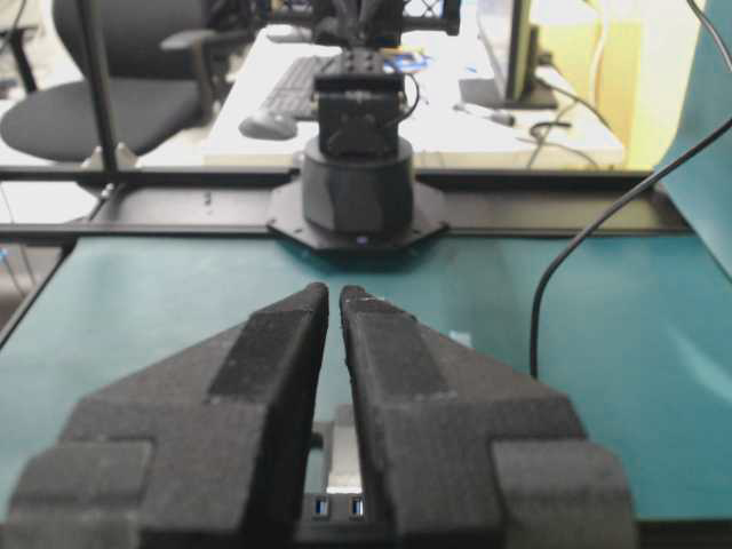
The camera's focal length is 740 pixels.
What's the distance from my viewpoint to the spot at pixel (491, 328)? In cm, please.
67.4 centimeters
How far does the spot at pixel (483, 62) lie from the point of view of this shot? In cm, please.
150.7 centimeters
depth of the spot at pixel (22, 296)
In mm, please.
727 millimeters
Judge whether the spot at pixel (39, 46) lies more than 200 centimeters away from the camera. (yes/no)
Yes
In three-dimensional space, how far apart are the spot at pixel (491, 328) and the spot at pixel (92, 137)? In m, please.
1.420 meters
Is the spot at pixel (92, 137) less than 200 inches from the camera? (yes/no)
Yes
